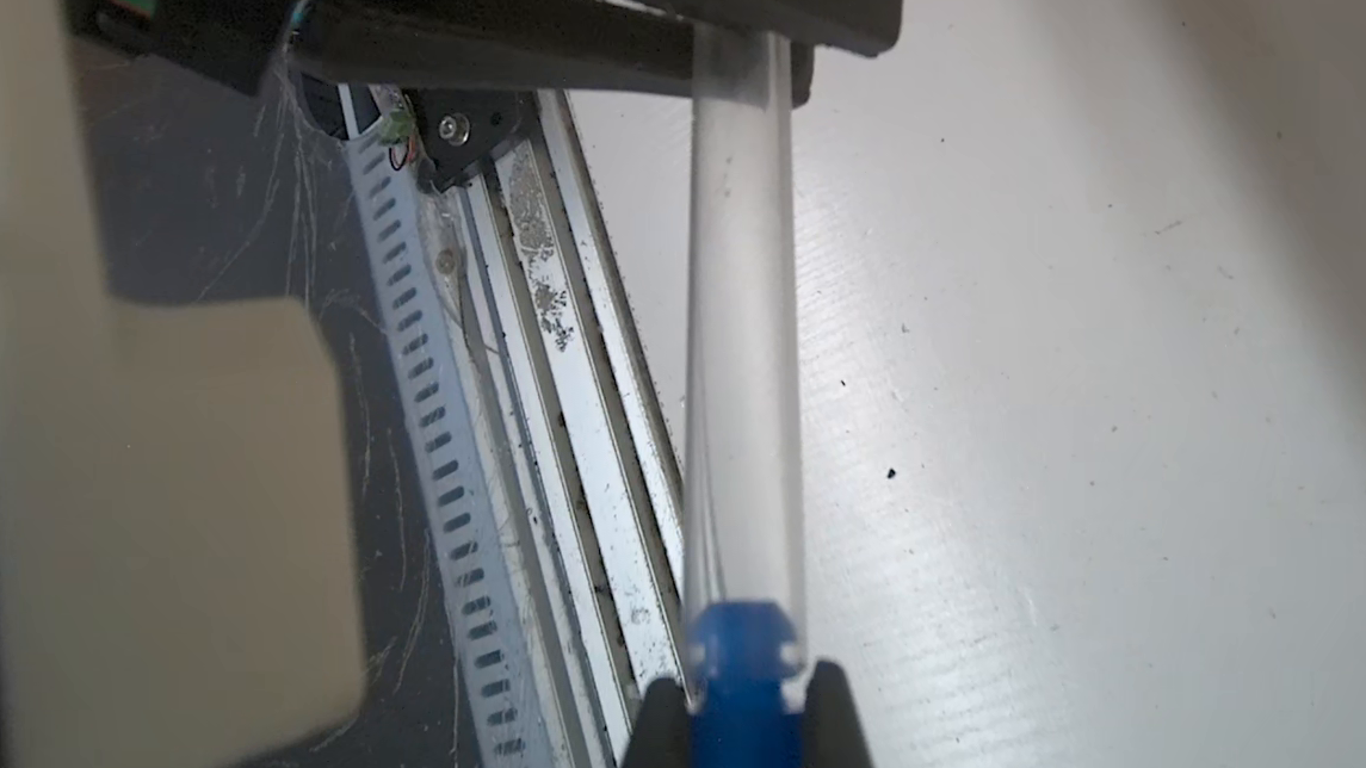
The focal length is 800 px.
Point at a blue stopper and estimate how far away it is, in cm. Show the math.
Pixel: (747, 717)
Edges: (692, 716), (801, 714)
Span in pixels = sqrt((801 - 692)^2 + (716 - 714)^2) = 109 px
Actual span: about 1.2 cm
Distance from the camera = focal length * actual span / span in pixels = 800 * 1.2 / 109 = 8.8 cm
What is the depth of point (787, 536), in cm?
10.2
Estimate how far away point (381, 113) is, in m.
0.380
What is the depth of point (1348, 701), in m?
0.200
